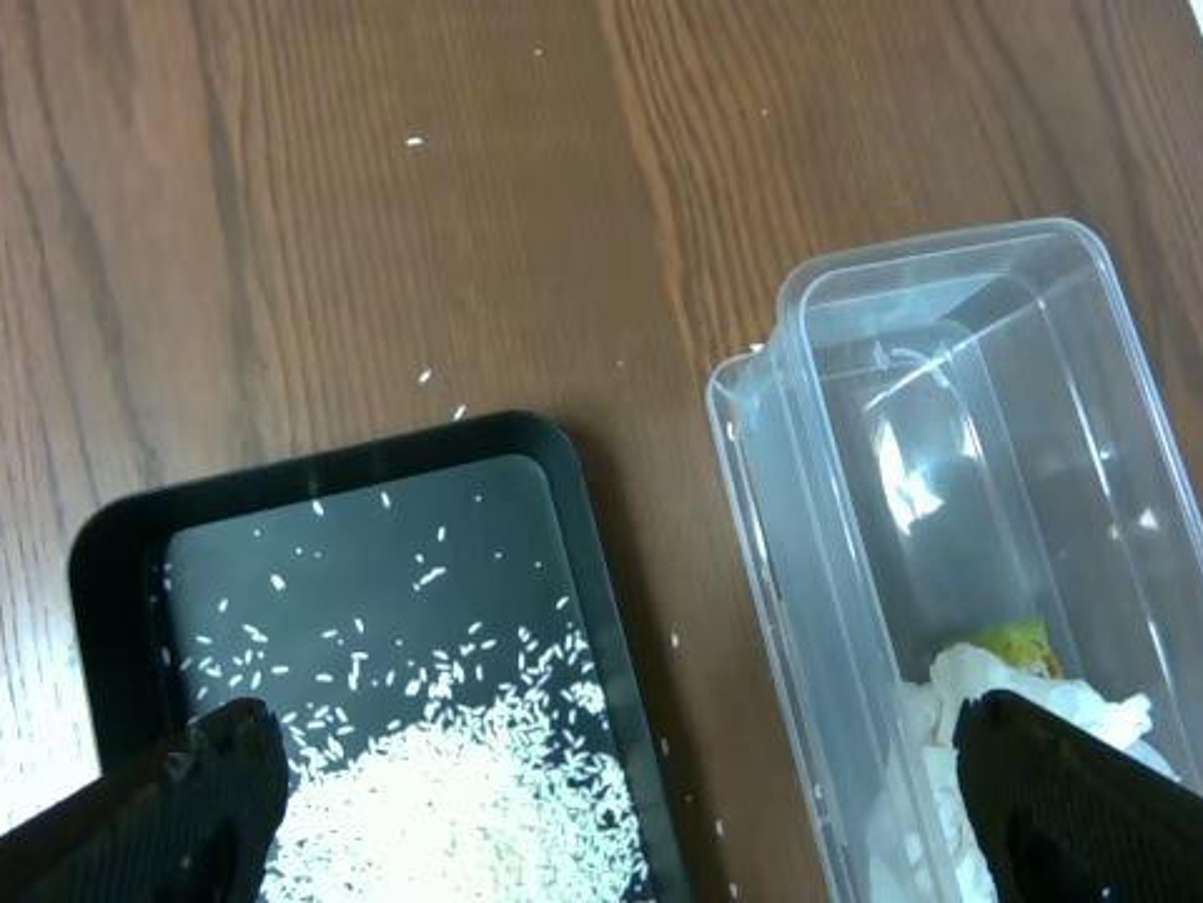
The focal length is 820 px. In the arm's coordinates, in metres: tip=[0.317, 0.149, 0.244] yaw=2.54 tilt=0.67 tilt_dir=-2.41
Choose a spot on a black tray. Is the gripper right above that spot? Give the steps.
Black tray: at (184, 548)
Spot straight below the gripper: (496, 647)
Offset right in the image ≈ -0.126 m
Offset up in the image ≈ 0.037 m
Image right, in the arm's axes = (cos(yaw), sin(yaw)) = (cos(2.54), sin(2.54)) = (-0.824, 0.566)
Image up, in the arm's axes = (-sin(yaw), cos(yaw)) = (-0.566, -0.824)
Move = offset right · image right + offset up · image up = -0.126 · (-0.824, 0.566) + 0.037 · (-0.566, -0.824) = (0.083, -0.102) m
New position = tip + move = (0.317, 0.149) + (0.083, -0.102) = (0.400, 0.047) m
Length of the move = √(0.083² + (-0.102)²) = 0.132 m
Lined up (within 0.02 m)? 0.132 ≥ 0.02, so no
